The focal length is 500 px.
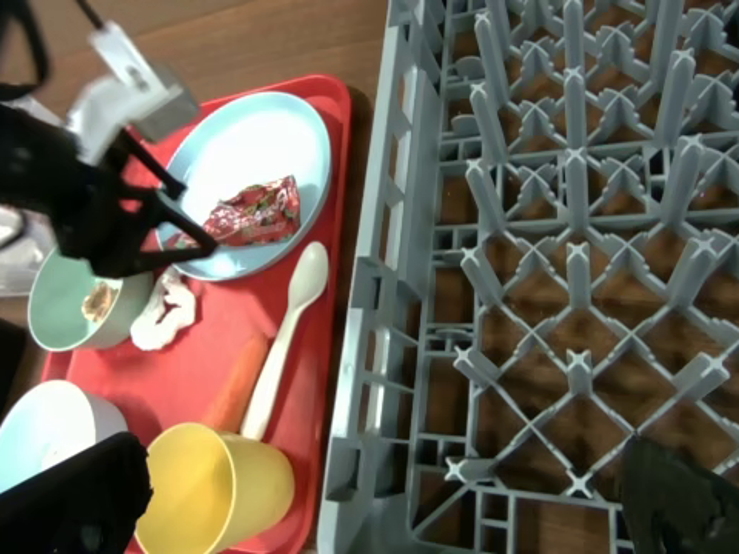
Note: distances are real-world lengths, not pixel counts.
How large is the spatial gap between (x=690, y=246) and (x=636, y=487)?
172mm

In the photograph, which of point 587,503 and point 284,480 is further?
point 284,480

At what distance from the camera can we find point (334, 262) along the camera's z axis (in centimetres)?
38.0

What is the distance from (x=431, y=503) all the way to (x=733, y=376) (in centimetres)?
18.7

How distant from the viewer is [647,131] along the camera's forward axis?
31.6cm

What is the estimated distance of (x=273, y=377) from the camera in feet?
1.218

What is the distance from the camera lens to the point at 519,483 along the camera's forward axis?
0.294 m

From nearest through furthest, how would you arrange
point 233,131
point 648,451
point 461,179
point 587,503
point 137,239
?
point 648,451 → point 587,503 → point 137,239 → point 461,179 → point 233,131

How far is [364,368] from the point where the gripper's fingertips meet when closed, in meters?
0.171

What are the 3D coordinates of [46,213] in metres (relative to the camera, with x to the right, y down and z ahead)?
(-0.196, -0.039, 0.307)

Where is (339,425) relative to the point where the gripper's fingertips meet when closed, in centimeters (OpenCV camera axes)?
(-1.7, 3.9, 15.4)

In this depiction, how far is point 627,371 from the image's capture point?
0.292m

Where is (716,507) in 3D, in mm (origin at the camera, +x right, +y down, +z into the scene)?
(48, 32, 67)

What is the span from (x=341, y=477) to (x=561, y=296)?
0.177 meters

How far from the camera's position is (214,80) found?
1.761ft

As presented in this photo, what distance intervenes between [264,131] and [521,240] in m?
0.268

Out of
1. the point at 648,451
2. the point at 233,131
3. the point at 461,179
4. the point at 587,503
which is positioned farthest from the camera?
the point at 233,131

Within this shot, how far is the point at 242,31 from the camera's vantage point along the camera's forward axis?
0.547 meters

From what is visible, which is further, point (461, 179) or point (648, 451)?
point (461, 179)

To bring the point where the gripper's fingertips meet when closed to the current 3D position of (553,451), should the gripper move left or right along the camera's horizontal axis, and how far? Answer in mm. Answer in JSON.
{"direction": "right", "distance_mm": 102}

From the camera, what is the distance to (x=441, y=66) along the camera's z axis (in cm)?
40.0

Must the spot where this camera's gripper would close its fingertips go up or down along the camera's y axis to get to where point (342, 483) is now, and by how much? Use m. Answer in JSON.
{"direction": "down", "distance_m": 0.070}

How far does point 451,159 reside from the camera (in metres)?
0.382

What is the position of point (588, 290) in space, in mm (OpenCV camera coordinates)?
(122, 7, 273)

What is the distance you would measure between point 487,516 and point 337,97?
35.0cm

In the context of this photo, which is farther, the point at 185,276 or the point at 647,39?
the point at 185,276

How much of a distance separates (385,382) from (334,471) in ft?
0.193
